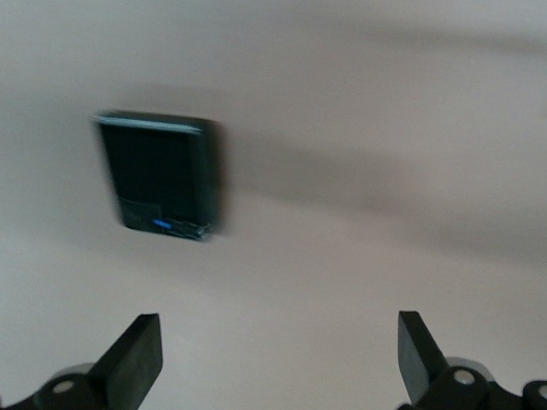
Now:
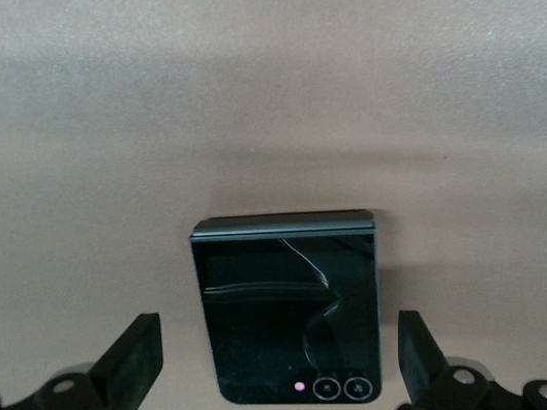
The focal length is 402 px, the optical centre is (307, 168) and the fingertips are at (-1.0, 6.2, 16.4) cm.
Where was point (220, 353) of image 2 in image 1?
[119, 196]
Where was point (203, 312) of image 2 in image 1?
[109, 169]
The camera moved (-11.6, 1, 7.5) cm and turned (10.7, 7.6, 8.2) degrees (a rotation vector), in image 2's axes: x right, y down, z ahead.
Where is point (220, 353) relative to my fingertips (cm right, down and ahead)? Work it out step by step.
Match in image 1: (119, 196)
Lens distortion: small
Corrected for the turn = (119, 196) rotated by (-10.7, -7.6, -8.2) degrees = (53, 313)
Disparity in x = 53 - 220 = -167 px
Pixels from centre = 53 - 307 = -254 px
Depth = (focal length × move right - pixels from centre × move ahead) / disparity = (402 × (-11.6) - (-254) × 7.5) / (-167) = (-4663.2 - (-1905)) / (-167) = -2758.2 / (-167) = 16.5 cm
Right of the camera = (x - centre x) × depth / focal length = (220 - 307) × 16.5 / 402 = -3.6 cm
Down from the camera = (y - centre y) × depth / focal length = (353 - 168) × 16.5 / 402 = 7.6 cm
From the fingertips = (right, down, depth) - fingertips = (-3.6, 7.6, 16.5) - (-1.0, 6.2, 16.4) = (-2.6, 1.4, 0.1) cm
If I closed now, would that point be between the fingertips? maybe
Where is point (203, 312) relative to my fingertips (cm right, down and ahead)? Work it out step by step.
Match in image 1: (109, 169)
Lens distortion: small
Corrected for the turn = (109, 169) rotated by (-10.7, -7.6, -8.2) degrees = (39, 284)
Disparity in x = 39 - 203 = -164 px
Pixels from centre = 39 - 307 = -268 px
Depth = (focal length × move right - pixels from centre × move ahead) / disparity = (402 × (-11.6) - (-268) × 7.5) / (-164) = (-4663.2 - (-2010)) / (-164) = -2653.2 / (-164) = 16.2 cm
Right of the camera = (x - centre x) × depth / focal length = (203 - 307) × 16.2 / 402 = -4.2 cm
Down from the camera = (y - centre y) × depth / focal length = (312 - 168) × 16.2 / 402 = 5.8 cm
From the fingertips = (right, down, depth) - fingertips = (-4.2, 5.8, 16.2) - (-1.0, 6.2, 16.4) = (-3.2, -0.4, -0.2) cm
If I closed now, would that point be between the fingertips? maybe
